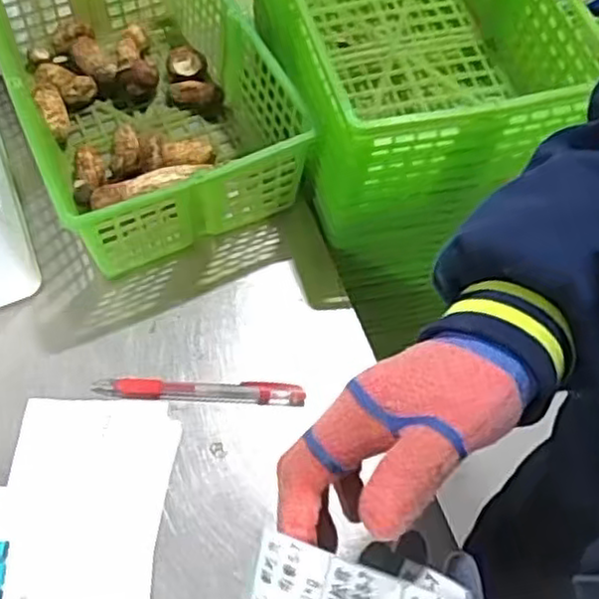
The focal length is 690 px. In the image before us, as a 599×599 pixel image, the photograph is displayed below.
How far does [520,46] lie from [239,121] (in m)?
0.27

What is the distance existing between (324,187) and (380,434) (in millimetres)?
339

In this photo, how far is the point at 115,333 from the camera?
55.5 centimetres

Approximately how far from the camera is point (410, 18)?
2.240 ft

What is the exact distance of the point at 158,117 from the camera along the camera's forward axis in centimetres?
67.5

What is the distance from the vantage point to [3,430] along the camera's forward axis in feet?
1.66

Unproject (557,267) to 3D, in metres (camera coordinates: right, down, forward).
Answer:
(0.108, -0.014, 0.302)

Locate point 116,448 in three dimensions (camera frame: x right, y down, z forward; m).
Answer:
(-0.135, 0.109, 0.507)

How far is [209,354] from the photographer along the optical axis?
54.7 cm

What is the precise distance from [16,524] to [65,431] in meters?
0.07

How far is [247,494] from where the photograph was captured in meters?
0.49

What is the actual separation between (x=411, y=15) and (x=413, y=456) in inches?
21.27

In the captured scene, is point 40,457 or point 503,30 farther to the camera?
point 503,30

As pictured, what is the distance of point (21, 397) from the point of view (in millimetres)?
518

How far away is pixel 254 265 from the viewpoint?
0.59 meters

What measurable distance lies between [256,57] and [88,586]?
0.44 meters

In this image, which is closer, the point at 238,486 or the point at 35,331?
the point at 238,486

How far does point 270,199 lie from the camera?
0.59 m

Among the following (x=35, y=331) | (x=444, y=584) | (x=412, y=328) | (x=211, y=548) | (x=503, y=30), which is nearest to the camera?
(x=444, y=584)

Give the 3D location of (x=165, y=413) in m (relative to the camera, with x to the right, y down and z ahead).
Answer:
(-0.102, 0.086, 0.519)

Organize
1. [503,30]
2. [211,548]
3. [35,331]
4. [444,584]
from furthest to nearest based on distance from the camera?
[503,30]
[35,331]
[211,548]
[444,584]

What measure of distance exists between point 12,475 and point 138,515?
9.6 centimetres

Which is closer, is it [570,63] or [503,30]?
[570,63]
